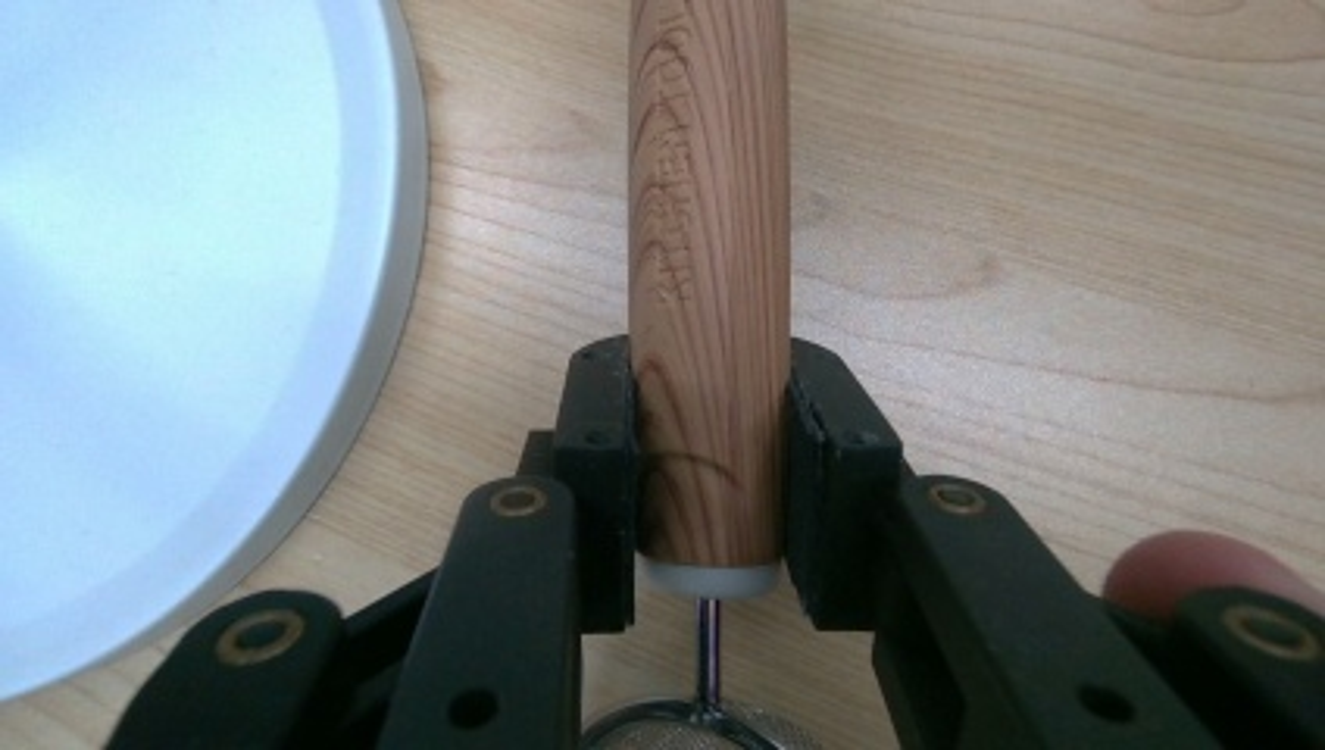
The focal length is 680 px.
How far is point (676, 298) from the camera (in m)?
0.089
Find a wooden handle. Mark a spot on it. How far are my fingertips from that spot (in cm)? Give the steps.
Where the fingertips would meet: pixel (714, 413), depth ≈ 11.2 cm
Wooden handle: pixel (710, 198), depth ≈ 8.8 cm
Ahead = object depth − fingertip depth = 8.8 − 11.2 = -2.4 cm
Right of the fingertips ≈ -0.2 cm
Down from the fingertips ≈ -2.9 cm
Straight-line distance = √(ahead² + right² + down²) = √((-2.4)² + (-0.2)² + (-2.9)²) = 3.8 cm
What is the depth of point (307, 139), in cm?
13.1
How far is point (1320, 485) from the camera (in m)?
0.120
